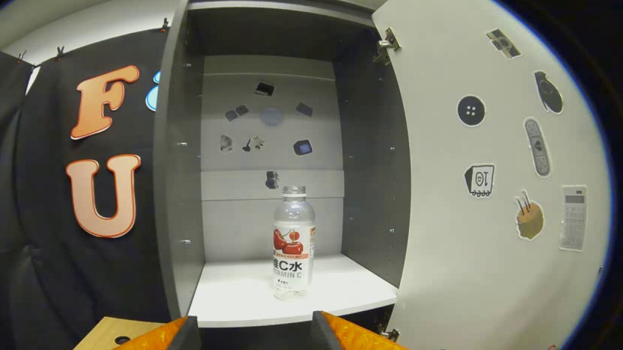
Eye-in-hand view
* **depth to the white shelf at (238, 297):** 32.5 centimeters.
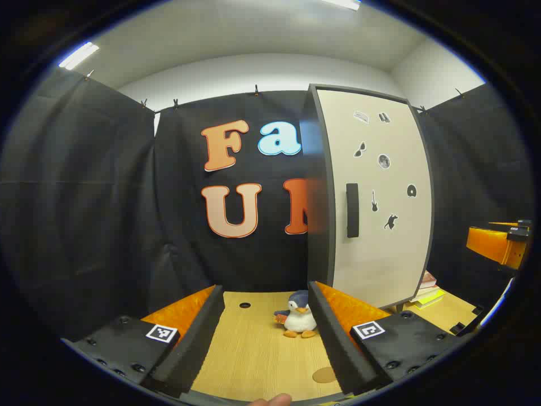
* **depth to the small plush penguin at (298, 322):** 50.6 centimeters.
